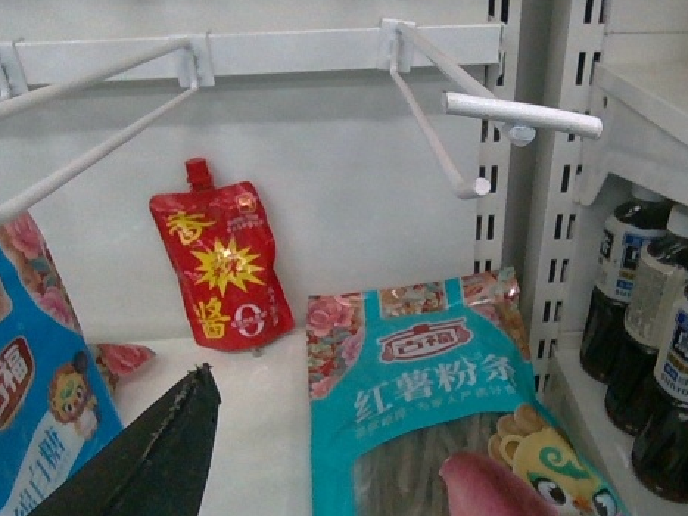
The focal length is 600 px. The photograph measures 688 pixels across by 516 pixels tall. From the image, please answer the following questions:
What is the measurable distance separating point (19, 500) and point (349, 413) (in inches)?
8.84

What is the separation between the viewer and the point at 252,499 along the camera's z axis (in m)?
0.409

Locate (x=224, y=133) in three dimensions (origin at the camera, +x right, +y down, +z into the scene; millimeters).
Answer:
(-95, -100, 487)

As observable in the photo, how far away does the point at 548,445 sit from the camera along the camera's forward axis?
375 millimetres

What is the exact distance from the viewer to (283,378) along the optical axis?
51.9cm

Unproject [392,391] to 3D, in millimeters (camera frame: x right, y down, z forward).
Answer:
(36, 100, 438)

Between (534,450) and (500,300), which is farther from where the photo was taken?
(500,300)

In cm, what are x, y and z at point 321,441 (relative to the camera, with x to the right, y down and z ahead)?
(-1.5, 13.2, 42.5)

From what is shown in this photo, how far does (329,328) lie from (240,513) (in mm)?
189

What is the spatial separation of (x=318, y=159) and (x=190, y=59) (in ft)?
0.420

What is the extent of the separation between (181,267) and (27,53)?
19.6 cm

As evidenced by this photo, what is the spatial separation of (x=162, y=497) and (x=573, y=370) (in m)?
0.563

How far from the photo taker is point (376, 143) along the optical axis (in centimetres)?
49.7

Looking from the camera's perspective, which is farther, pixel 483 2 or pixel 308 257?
pixel 308 257

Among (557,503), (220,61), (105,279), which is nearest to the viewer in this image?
(557,503)

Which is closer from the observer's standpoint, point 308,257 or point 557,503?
point 557,503

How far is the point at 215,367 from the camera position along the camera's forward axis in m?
0.538

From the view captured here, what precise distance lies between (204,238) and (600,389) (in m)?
0.394

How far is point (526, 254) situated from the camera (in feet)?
1.943

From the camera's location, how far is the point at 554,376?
596 mm

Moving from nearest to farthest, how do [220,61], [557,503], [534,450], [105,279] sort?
1. [557,503]
2. [534,450]
3. [220,61]
4. [105,279]

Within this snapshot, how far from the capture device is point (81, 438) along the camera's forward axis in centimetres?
32.9

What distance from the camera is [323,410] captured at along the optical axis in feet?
1.491
